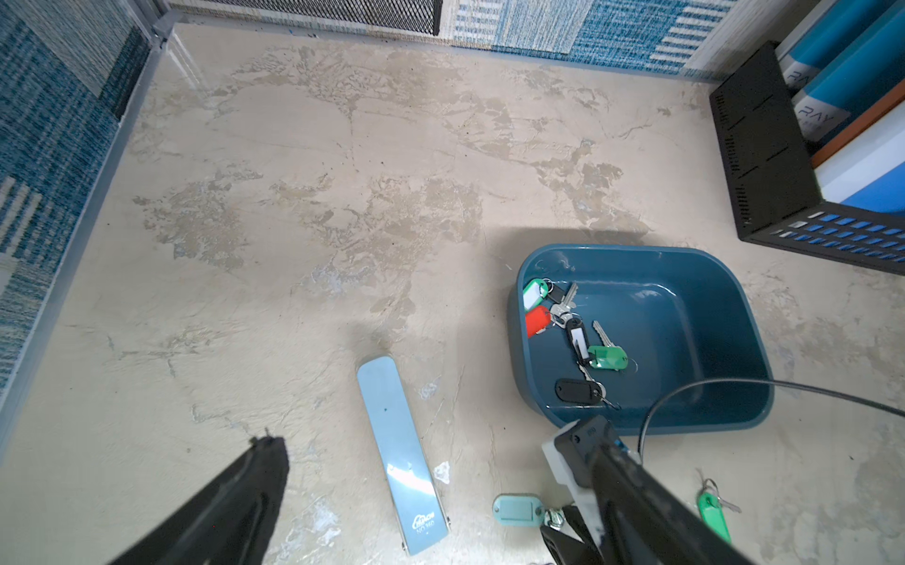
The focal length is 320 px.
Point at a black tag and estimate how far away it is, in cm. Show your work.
Position in the image: (575, 391)
Endpoints: (555, 390), (601, 394)
Size in pixels = sqrt((601 - 555)**2 + (394 - 390)**2) = 46 px
Actual size ~ 4.9 cm
Depth = focal length * actual size / size in pixels = 320 * 4.9 / 46 = 34.1 cm
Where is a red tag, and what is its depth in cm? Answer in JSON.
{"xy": [537, 320], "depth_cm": 34.8}
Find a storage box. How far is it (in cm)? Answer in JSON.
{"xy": [685, 318], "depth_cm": 37.6}
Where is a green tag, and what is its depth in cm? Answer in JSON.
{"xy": [607, 356], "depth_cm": 34.6}
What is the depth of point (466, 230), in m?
0.383
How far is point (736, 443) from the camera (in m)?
0.339
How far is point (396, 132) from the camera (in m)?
0.422
